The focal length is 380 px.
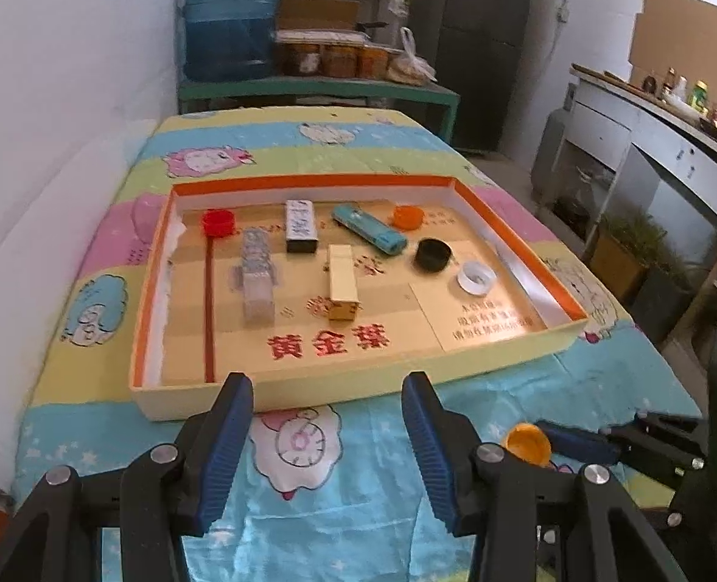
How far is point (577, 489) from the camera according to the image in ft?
0.216

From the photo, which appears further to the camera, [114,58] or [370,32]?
[370,32]

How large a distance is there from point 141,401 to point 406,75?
109.9 cm

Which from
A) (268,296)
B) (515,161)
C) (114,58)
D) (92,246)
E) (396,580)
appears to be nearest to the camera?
(396,580)

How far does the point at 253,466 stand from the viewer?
0.167 meters

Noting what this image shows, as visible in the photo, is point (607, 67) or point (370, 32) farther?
point (370, 32)

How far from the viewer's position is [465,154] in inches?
85.36

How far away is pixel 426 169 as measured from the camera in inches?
19.37

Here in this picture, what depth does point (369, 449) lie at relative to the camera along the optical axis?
18.6cm

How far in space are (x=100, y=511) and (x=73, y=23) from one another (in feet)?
1.259

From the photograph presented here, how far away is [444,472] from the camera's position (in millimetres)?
78

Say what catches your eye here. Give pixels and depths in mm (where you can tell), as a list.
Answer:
- dark fridge [473, 30]: 1617 mm
- blue water jug [228, 14]
- kitchen counter [703, 141]
- box [188, 404]: 167 mm

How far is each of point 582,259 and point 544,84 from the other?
125.1cm

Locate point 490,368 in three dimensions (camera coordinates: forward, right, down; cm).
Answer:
(23.1, 8.7, 5.0)

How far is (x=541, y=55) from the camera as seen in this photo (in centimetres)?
175.5

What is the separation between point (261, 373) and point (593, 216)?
154.3 centimetres

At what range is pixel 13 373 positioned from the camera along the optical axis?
151 mm

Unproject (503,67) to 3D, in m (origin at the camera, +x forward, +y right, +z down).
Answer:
(1.810, 0.887, -1.311)
